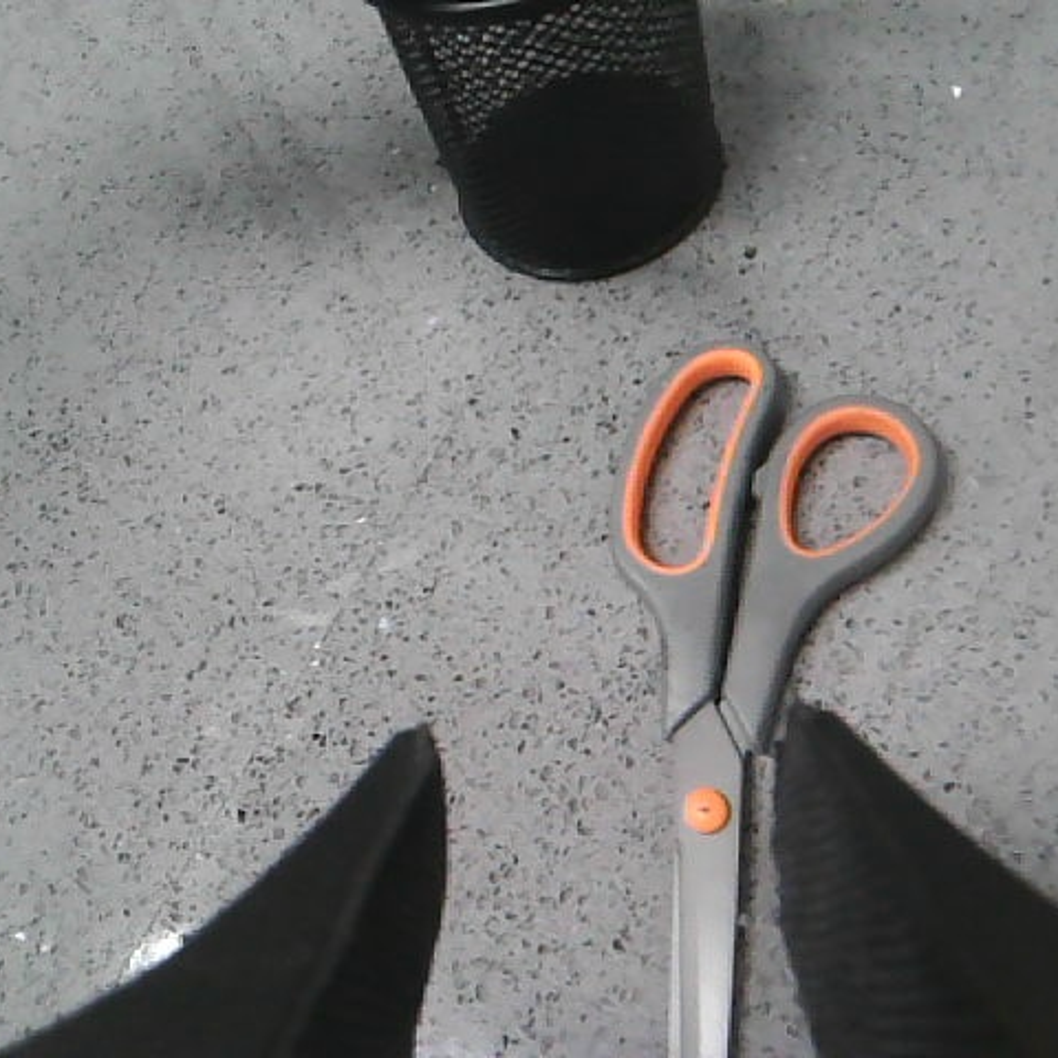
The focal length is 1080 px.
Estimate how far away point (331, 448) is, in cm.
30.5
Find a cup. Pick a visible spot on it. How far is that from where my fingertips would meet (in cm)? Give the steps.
Where the fingertips would meet: at (622, 799), depth ≈ 11.7 cm
Cup: at (567, 122), depth ≈ 27.5 cm
Forward = object depth - fingertip depth = 27.5 - 11.7 = 15.8 cm
Right of the fingertips ≈ -1.3 cm
Down from the fingertips ≈ -12.9 cm
Straight-line distance = √(forward² + right² + down²) = √(15.8² + (-1.3)² + (-12.9)²) = 20.4 cm
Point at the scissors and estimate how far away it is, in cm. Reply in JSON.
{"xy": [724, 664], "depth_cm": 25.0}
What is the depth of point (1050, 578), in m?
0.25
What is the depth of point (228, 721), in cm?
27.2
